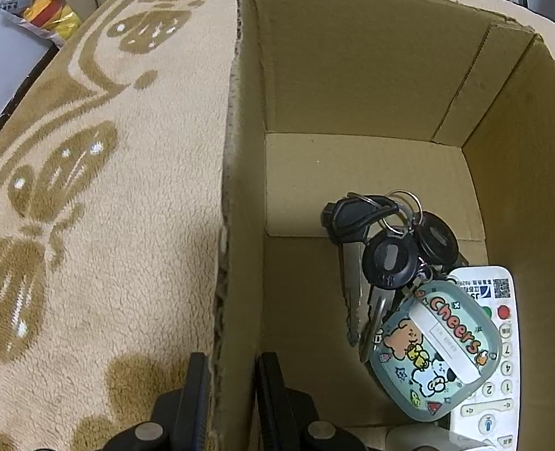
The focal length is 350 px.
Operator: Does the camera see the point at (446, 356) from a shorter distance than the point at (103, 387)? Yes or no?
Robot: yes
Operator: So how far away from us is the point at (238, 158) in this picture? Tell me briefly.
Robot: The z-distance from the camera to the point at (238, 158) is 3.3 inches.
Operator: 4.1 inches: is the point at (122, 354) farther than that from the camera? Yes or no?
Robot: yes
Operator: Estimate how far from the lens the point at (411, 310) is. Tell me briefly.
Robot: The estimated depth of the point at (411, 310) from the camera is 5.7 inches.
